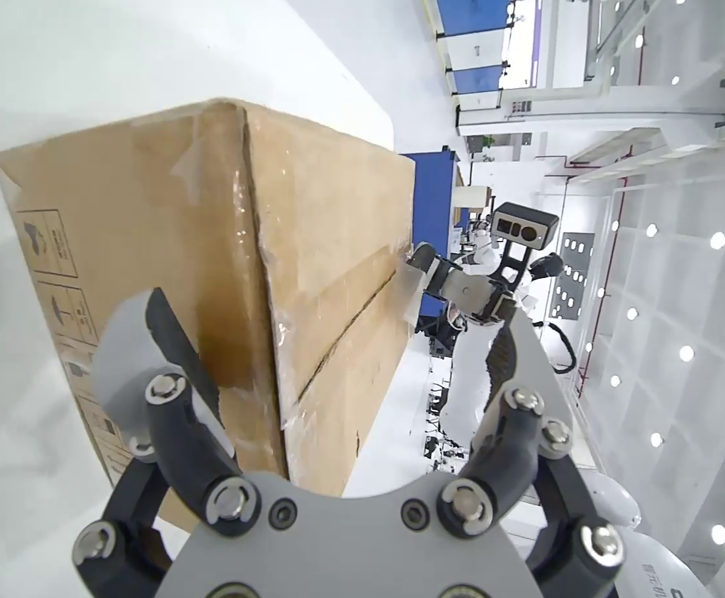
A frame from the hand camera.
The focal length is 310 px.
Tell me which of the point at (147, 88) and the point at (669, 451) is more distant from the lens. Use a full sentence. Of the point at (147, 88) and the point at (669, 451), the one farther from the camera is the point at (669, 451).
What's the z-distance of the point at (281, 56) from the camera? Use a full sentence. Looking through the camera, the point at (281, 56) is about 14.1 inches away.
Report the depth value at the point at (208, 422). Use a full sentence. The estimated depth of the point at (208, 422) from the camera is 3.0 inches.
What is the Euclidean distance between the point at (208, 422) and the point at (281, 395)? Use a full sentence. Going straight from the point at (208, 422) to the point at (281, 395) covers 1.8 inches.
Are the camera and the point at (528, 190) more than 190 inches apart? yes
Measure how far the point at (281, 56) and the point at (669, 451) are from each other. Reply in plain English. Straight-line distance, the point at (281, 56) to the point at (669, 451): 381.5 inches.
